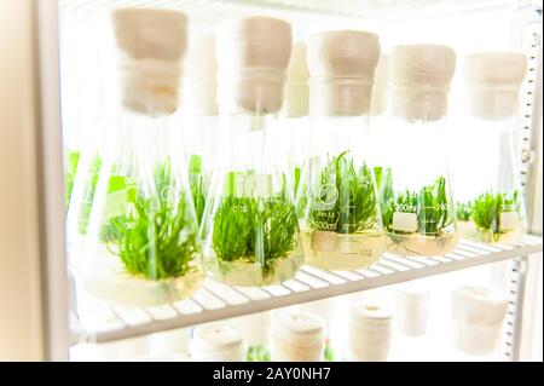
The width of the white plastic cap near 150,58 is 4 centimetres.
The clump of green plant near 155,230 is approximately 7 centimetres in width.
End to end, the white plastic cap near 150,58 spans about 7 centimetres.
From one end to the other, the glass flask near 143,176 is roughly 21 centimetres.
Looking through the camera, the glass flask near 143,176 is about 61 centimetres away.
